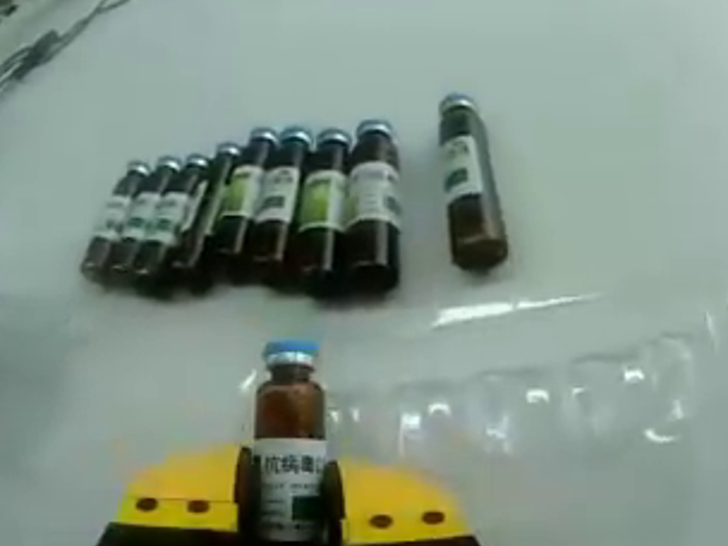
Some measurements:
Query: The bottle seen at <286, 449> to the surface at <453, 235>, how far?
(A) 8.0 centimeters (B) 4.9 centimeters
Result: A
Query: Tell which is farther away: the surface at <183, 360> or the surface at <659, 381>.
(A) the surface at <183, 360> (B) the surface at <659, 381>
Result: A
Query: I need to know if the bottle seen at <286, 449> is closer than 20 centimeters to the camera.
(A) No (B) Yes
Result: B
